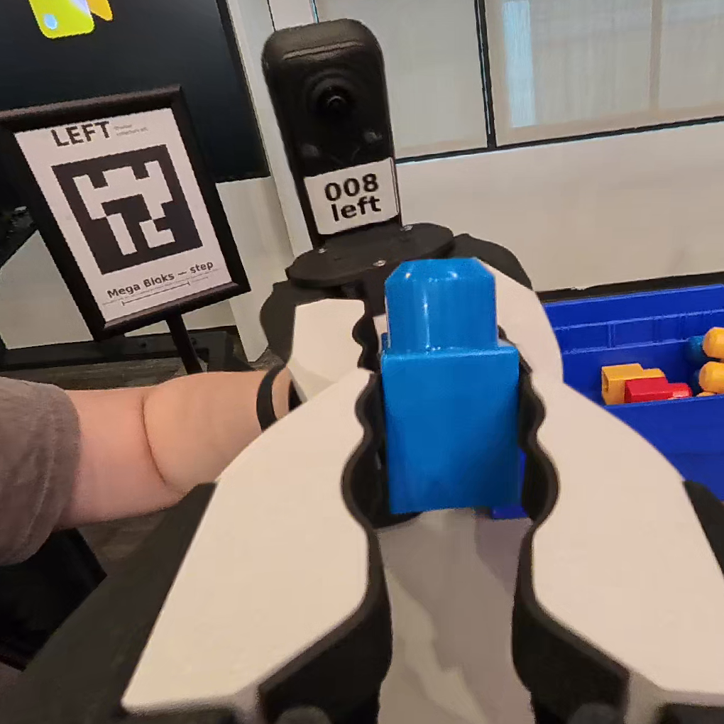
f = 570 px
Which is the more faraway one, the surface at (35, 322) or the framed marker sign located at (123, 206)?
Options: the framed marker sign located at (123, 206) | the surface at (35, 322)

the surface at (35, 322)

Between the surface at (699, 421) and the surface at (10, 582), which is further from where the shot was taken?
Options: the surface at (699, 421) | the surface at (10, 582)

the surface at (10, 582)

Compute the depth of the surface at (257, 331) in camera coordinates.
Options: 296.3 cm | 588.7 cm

296.3 cm

